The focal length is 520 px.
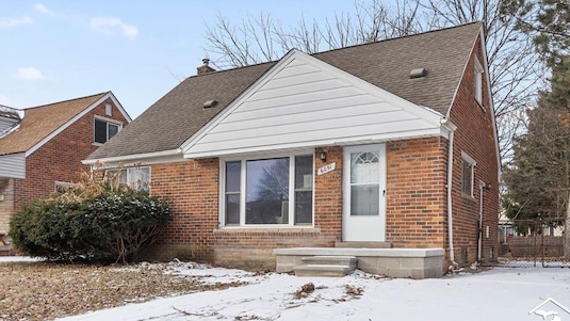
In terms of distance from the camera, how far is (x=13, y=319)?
616cm

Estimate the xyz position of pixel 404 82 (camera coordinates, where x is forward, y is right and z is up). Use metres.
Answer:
(10.71, 2.46, 1.60)

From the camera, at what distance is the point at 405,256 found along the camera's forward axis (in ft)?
27.9

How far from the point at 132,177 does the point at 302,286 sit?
306 inches

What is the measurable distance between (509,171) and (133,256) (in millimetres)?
18600

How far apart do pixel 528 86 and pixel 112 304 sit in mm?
20006

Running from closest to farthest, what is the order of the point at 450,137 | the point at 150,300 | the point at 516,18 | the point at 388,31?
the point at 150,300 < the point at 450,137 < the point at 516,18 < the point at 388,31

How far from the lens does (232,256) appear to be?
11.5 meters

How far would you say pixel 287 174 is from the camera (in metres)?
11.0

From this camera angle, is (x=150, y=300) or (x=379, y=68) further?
(x=379, y=68)

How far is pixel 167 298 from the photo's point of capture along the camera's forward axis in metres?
7.19

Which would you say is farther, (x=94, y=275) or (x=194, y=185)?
(x=194, y=185)

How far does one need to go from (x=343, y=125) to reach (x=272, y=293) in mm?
4001

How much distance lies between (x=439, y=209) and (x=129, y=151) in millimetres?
8194

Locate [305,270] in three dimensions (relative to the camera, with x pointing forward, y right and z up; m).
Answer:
(9.08, 0.35, -1.90)

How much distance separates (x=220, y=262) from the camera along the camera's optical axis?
38.3ft

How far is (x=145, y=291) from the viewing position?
7.78 metres

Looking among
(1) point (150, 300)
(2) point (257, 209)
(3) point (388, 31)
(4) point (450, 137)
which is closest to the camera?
(1) point (150, 300)

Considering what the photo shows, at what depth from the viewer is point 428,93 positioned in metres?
9.99

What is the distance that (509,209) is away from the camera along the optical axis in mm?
32670

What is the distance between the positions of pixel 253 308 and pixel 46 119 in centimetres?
1874

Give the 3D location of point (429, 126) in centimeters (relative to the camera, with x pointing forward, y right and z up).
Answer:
(897, 250, 59)

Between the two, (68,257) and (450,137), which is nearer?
(450,137)
